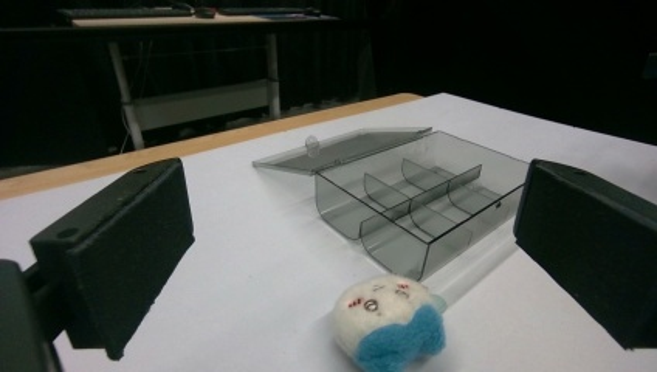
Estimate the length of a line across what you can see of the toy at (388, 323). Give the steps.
Actual size: about 6.1 cm
Edge pixels: (332, 323), (442, 323)
Apparent size = 442 - 332 = 110 px
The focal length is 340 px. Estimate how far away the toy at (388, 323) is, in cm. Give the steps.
Depth = focal length * actual size / apparent size = 340 * 6.1 / 110 = 18.9 cm
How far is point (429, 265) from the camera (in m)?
0.241
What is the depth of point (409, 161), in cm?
36.9
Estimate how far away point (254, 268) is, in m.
0.258
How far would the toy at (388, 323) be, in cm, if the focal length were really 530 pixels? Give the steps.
Depth = focal length * actual size / apparent size = 530 * 6.1 / 110 = 29.4 cm
